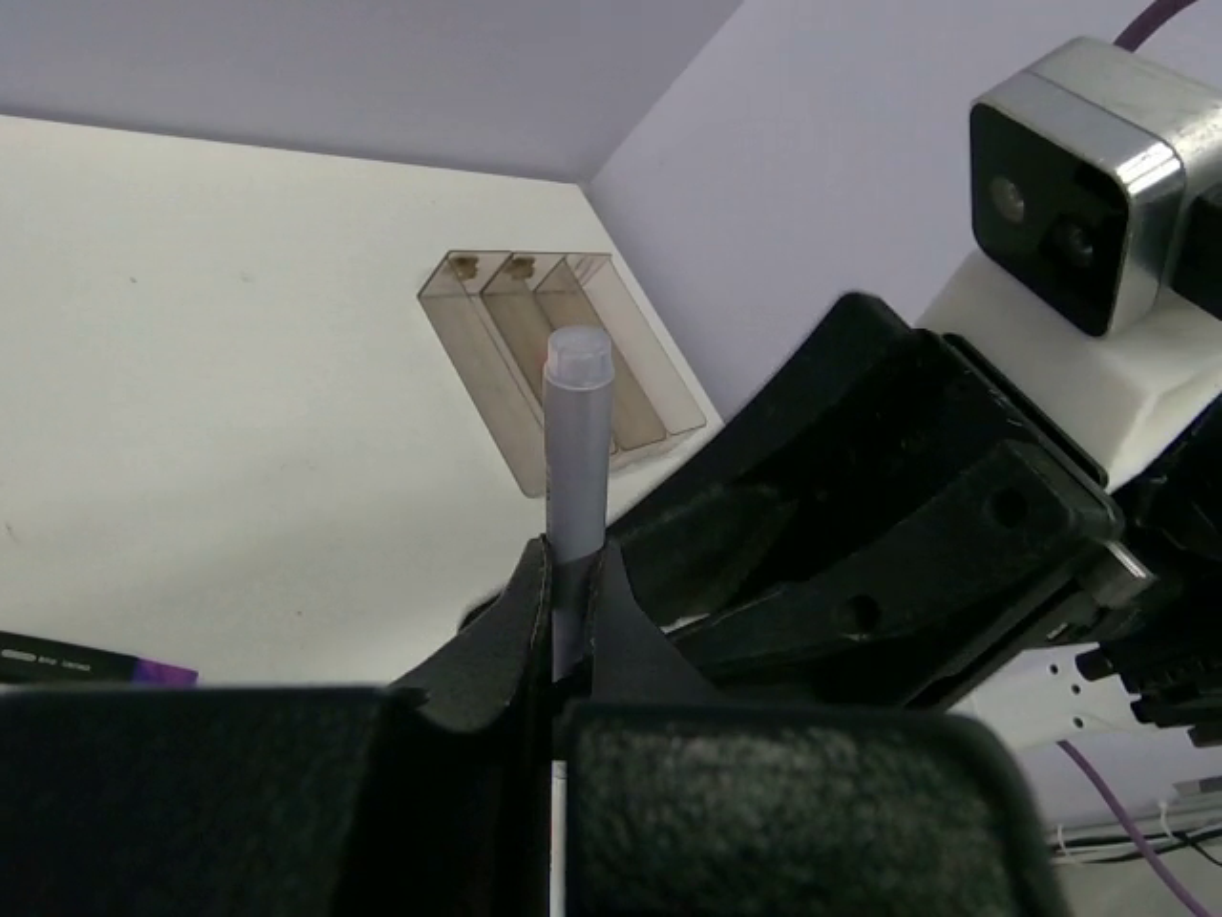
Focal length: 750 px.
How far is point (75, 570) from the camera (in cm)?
42.0
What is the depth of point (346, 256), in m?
0.67
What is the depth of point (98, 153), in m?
0.56
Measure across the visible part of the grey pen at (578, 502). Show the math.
Actual size ≈ 1.1 cm
Edge pixels: (547, 502), (606, 502)
Size in the image = 606 - 547 = 59 px
